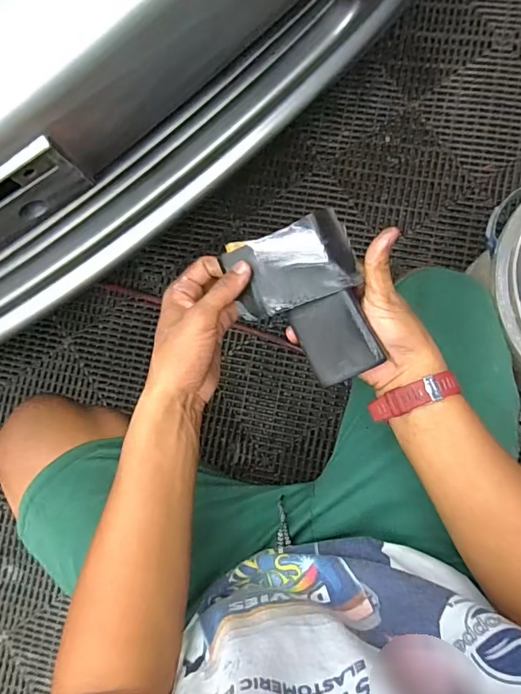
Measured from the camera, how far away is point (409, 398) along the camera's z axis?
1.319 feet

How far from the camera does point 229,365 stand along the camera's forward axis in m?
0.884

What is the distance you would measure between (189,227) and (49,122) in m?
0.586

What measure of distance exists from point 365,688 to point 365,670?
11 mm

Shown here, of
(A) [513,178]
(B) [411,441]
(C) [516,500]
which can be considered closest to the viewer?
(C) [516,500]

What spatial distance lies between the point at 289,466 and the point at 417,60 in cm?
80.8

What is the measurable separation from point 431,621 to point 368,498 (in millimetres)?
169

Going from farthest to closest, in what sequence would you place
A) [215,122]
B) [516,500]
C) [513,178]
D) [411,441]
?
1. [513,178]
2. [215,122]
3. [411,441]
4. [516,500]

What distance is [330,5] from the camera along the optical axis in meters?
0.506

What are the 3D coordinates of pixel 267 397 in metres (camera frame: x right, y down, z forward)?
(0.013, 0.094, 0.874)

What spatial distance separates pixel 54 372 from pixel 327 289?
70.4 cm

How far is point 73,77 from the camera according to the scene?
300 millimetres

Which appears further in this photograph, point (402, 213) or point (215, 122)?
point (402, 213)

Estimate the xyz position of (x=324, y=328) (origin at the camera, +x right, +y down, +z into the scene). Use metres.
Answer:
(0.057, -0.016, 0.416)

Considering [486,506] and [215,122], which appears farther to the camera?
[215,122]

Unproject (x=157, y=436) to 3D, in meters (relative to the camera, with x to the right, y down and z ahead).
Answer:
(-0.086, 0.075, 0.392)

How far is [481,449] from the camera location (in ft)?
1.240

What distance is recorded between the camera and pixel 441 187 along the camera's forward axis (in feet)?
2.871

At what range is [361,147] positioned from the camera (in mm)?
893

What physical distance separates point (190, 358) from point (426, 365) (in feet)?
0.659

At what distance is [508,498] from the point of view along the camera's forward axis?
1.198 ft

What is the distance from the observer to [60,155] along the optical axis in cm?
34.5
